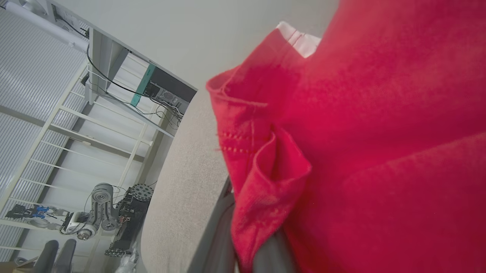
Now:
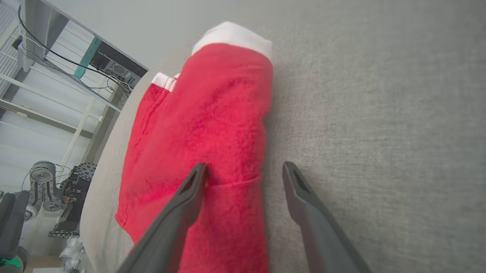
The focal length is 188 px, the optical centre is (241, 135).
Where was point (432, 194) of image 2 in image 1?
out of view
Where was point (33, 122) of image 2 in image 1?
[95, 149]
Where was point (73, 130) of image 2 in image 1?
[128, 155]
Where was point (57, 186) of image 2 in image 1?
[114, 207]
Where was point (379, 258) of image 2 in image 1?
out of view
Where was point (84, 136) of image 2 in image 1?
[137, 160]
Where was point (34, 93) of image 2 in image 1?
[97, 123]
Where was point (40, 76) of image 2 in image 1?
[102, 109]
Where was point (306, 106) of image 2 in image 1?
out of view
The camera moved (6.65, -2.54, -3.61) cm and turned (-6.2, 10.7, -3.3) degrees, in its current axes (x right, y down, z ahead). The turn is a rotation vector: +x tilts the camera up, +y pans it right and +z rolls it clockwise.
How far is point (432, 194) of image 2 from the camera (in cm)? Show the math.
In image 1: out of view, so can't triangulate
Depth by eye ≈ 8.1 cm
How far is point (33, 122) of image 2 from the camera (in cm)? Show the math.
In image 1: (95, 149)
Lens distortion: too large to triangulate
Depth by eye ≈ 153.3 cm
